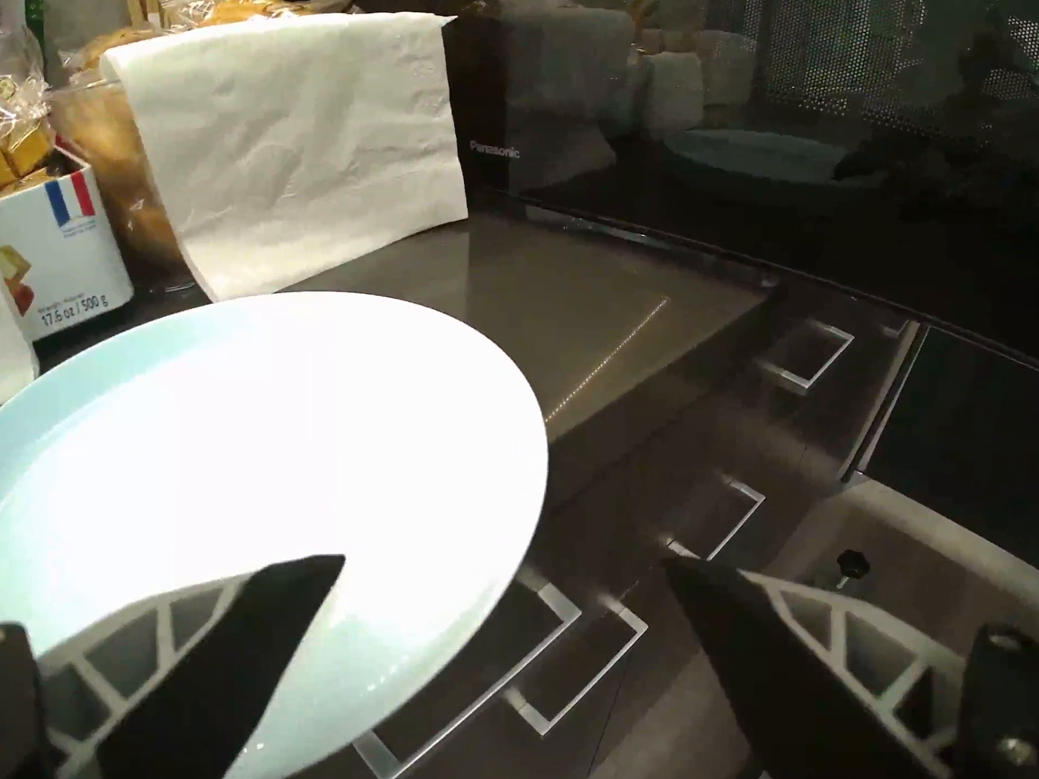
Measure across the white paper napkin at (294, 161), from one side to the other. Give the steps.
Real span: about 12.2 cm
Opposite edges: (270, 20), (314, 274)
Span in the image = sqrt((314 - 270)^2 + (274 - 20)^2) = 258 px
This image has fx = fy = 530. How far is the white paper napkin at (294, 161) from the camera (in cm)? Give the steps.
Distance = focal length * real span / span in the image = 530 * 12.2 / 258 = 25.1 cm
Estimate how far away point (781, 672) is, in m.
0.074
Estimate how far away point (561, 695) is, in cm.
34.1
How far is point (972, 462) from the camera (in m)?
1.063
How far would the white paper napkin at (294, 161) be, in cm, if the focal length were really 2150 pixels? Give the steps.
Distance = focal length * real span / span in the image = 2150 * 12.2 / 258 = 101.7 cm
